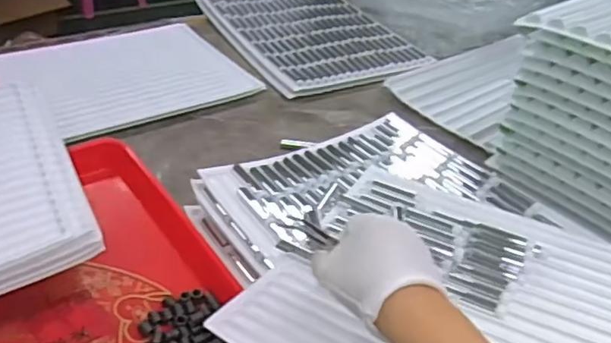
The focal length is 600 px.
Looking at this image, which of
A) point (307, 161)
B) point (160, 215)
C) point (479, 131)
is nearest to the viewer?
point (160, 215)

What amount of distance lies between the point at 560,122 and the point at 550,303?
258mm

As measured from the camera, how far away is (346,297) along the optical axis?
41.7 centimetres

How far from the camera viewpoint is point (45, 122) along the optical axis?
693 millimetres

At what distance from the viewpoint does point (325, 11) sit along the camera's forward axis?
55.17 inches

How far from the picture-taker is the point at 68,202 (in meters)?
0.586

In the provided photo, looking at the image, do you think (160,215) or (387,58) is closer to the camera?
(160,215)

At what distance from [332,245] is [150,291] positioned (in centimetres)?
26.3

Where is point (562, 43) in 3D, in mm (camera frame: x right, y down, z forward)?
(293, -146, 670)

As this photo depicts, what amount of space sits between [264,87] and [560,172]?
0.555 m

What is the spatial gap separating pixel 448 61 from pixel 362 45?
0.183 m

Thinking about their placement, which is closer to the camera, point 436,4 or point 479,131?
point 479,131

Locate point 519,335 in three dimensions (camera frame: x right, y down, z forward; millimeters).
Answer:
(186, 142, 510)

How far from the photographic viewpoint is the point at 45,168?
0.627 meters

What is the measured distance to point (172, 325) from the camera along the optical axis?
59.6 cm

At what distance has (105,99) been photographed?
3.355 ft

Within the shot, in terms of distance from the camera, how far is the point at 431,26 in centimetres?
130.2

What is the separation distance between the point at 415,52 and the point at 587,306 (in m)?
0.785

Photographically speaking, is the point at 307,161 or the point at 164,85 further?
the point at 164,85

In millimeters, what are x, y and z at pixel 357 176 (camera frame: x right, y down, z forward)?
(62, 6, 709)

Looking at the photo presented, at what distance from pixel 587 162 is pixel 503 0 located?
635 millimetres

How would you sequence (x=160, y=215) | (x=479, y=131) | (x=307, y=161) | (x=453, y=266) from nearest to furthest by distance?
1. (x=453, y=266)
2. (x=160, y=215)
3. (x=307, y=161)
4. (x=479, y=131)

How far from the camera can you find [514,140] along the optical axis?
0.785 m
